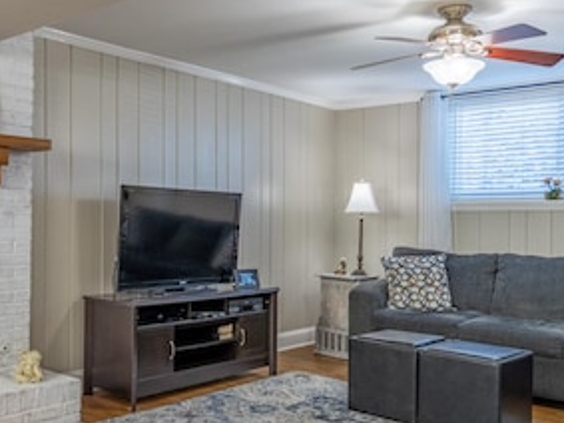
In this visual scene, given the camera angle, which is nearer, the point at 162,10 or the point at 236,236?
the point at 162,10

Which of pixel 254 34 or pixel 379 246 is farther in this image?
pixel 379 246

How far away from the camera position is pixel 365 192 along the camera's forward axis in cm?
617

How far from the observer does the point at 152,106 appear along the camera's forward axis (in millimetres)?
5075

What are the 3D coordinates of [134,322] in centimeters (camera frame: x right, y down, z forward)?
(-93, 70, 409)

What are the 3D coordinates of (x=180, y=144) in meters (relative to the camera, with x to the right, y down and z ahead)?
(-0.82, -0.53, 5.29)

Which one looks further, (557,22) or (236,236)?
(236,236)

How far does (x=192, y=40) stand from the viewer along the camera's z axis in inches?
179

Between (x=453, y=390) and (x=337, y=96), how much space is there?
11.8 feet

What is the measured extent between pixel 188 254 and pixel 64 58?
5.25 ft

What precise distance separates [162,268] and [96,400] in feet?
3.29

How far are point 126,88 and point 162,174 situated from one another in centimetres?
70

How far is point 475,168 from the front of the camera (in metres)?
6.16

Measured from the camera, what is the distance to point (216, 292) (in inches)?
188

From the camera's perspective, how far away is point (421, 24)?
426 cm

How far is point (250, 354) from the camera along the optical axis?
5.00 m

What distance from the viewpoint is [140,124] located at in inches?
196

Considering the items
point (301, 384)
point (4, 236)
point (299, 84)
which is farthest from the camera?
point (299, 84)

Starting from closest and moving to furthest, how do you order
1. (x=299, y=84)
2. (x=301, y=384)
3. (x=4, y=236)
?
1. (x=4, y=236)
2. (x=301, y=384)
3. (x=299, y=84)

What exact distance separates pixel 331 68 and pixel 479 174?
5.67 ft

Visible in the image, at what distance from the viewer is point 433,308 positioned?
5388 mm

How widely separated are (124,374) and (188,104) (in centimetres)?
228

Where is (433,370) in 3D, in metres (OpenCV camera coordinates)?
(0.84, 0.90, 3.81)
